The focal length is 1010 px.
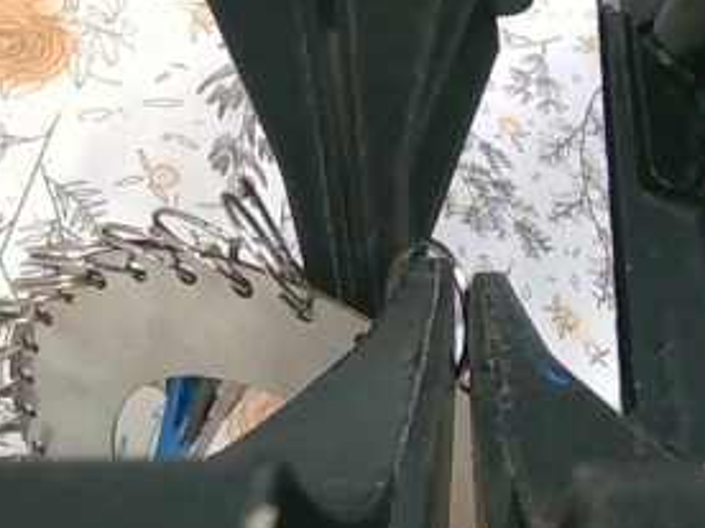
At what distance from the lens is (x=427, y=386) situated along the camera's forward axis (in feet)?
0.323

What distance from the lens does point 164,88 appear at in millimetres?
366

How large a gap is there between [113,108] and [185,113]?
0.96 inches

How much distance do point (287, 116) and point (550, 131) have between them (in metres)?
0.285

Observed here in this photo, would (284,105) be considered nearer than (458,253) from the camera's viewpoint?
Yes

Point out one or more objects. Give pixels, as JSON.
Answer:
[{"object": "keyring", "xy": [95, 353]}]

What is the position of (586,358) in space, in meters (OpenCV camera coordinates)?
(0.082, 0.033, 0.347)

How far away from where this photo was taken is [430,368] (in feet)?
0.339

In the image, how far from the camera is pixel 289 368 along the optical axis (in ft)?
0.570

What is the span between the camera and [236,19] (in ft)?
0.481

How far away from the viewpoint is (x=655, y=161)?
0.415 meters

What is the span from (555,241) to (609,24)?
0.156 meters

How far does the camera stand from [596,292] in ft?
1.206

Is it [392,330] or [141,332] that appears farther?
[141,332]

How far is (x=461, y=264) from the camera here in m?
0.356

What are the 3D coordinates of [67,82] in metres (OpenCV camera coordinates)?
(-0.097, -0.063, 0.354)

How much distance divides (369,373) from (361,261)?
62 millimetres
